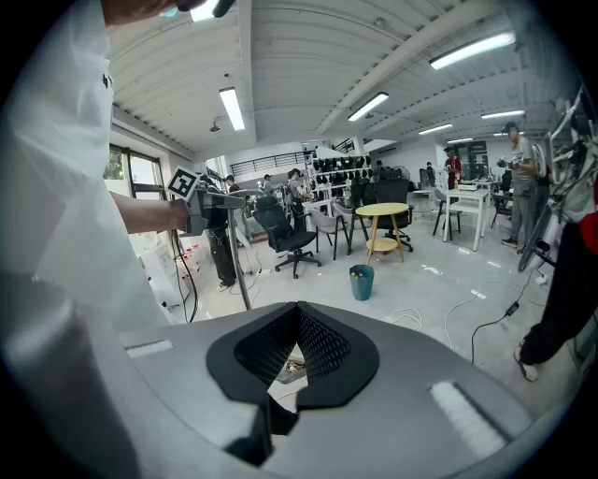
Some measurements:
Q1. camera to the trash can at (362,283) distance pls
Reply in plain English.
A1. The trash can at (362,283) has a depth from the camera of 44.4 inches.

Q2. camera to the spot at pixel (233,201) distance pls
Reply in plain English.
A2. The spot at pixel (233,201) has a depth from the camera of 12.9 inches.

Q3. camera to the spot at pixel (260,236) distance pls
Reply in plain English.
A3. The spot at pixel (260,236) has a depth from the camera of 138.2 inches.

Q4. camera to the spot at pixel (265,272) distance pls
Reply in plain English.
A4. The spot at pixel (265,272) has a depth from the camera of 79.2 inches.

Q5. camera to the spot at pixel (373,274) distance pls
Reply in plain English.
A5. The spot at pixel (373,274) has a depth from the camera of 44.3 inches.

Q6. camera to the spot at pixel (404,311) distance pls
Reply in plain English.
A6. The spot at pixel (404,311) has a depth from the camera of 36.8 inches.

